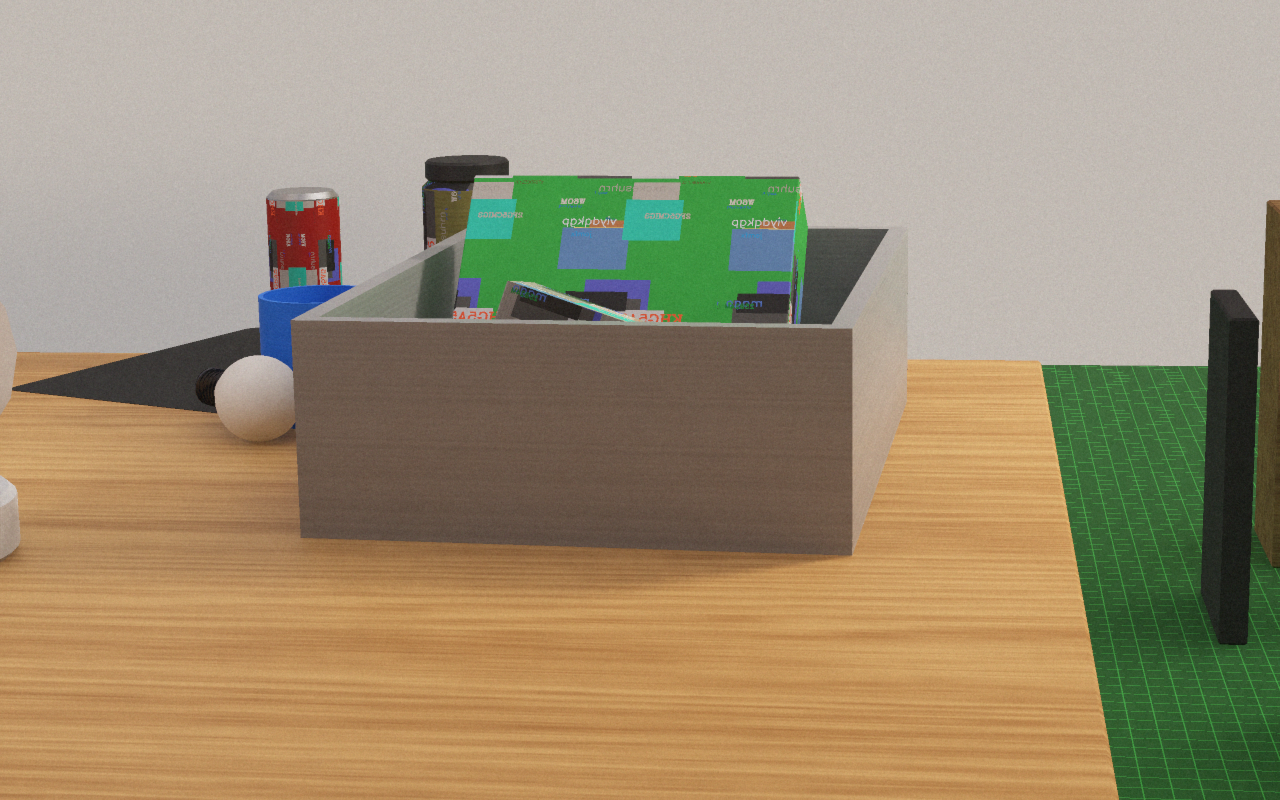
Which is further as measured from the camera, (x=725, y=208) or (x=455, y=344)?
(x=725, y=208)

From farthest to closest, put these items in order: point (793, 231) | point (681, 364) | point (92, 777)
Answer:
point (793, 231) > point (681, 364) > point (92, 777)

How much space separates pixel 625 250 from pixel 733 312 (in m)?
0.082

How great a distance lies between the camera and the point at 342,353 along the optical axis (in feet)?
4.141

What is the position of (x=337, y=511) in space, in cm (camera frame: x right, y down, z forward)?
(-16.4, 6.0, 128.1)

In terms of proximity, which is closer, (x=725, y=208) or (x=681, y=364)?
(x=681, y=364)

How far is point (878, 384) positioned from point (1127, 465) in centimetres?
371.0

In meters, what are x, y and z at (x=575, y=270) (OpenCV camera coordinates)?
(-0.039, -0.079, 1.449)

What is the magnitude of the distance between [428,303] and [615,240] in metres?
0.128

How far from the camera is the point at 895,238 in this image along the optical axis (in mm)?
1539

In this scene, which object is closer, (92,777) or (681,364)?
(92,777)

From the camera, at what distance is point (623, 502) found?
1250 millimetres

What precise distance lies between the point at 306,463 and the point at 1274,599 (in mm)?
3013

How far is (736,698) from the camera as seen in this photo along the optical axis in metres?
1.014

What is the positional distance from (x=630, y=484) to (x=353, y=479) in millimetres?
152

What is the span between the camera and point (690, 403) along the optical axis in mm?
1233

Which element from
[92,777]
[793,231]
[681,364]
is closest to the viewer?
[92,777]

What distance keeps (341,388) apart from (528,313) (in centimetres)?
11.1

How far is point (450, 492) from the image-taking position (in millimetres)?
1267

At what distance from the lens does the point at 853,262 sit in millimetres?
1594

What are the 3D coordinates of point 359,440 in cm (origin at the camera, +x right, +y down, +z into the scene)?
(-15.0, 2.2, 127.0)

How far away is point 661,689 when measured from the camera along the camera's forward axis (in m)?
1.027

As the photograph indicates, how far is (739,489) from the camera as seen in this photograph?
1238 millimetres
